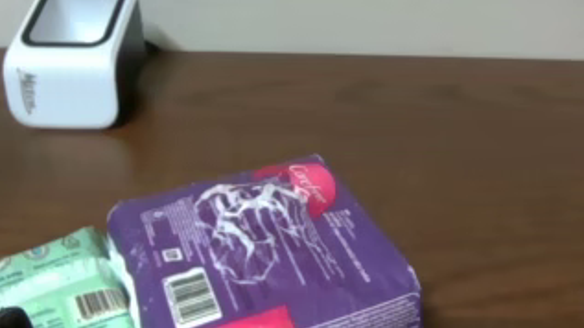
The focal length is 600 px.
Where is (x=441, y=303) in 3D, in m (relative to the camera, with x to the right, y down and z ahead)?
(0.081, 0.076, 0.323)

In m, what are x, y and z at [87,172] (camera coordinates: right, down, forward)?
(-0.146, 0.006, 0.439)

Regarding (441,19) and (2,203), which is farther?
(441,19)

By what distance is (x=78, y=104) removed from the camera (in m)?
0.475

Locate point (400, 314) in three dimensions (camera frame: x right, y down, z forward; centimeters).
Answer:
(4.8, 6.5, 26.0)

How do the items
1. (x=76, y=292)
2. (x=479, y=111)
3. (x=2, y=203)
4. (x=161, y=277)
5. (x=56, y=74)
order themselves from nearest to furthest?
(x=161, y=277) < (x=76, y=292) < (x=2, y=203) < (x=56, y=74) < (x=479, y=111)

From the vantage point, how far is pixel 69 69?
1.513 feet

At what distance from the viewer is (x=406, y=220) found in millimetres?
383

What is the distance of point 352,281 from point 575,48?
452 millimetres

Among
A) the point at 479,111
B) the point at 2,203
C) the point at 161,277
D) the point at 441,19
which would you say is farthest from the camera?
the point at 441,19

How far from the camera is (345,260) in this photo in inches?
10.68

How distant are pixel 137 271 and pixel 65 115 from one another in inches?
9.81

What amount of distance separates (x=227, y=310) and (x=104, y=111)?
278 mm

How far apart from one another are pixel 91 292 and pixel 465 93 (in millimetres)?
370

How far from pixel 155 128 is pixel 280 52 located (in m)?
0.184

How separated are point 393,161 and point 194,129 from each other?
0.161 m

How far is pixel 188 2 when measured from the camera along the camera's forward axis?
59.6 cm

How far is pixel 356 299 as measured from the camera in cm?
25.5

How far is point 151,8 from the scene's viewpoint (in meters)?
0.603

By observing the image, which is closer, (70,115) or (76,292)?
(76,292)

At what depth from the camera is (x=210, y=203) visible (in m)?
0.299

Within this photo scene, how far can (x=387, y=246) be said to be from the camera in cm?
28.1

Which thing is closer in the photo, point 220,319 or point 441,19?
point 220,319
